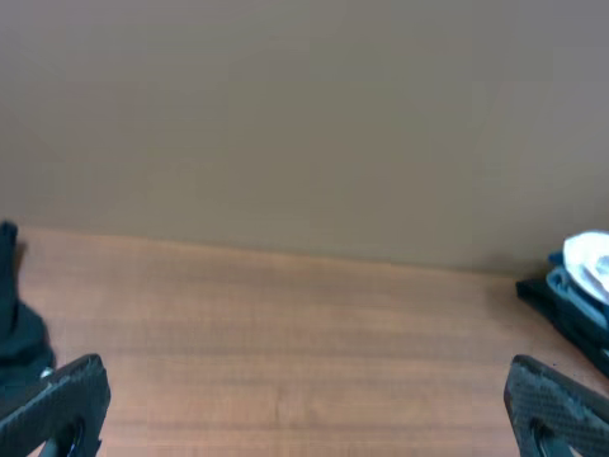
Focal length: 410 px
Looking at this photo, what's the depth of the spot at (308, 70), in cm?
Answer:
55
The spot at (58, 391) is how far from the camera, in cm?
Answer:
8
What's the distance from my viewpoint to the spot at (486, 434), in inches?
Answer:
17
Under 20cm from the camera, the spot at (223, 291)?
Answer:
No
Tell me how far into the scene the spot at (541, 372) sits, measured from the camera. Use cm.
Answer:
8
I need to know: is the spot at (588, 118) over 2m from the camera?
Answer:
No
